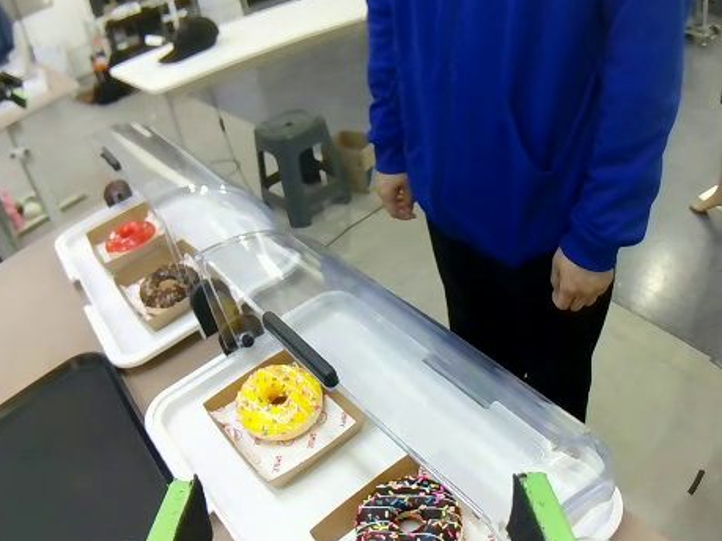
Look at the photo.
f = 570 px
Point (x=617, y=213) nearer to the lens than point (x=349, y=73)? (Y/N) Y.
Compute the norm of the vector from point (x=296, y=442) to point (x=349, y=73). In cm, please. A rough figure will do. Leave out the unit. 385
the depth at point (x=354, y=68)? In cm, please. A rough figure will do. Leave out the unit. 412
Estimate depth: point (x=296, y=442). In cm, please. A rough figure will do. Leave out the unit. 58
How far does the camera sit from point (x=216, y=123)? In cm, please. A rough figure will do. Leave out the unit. 361
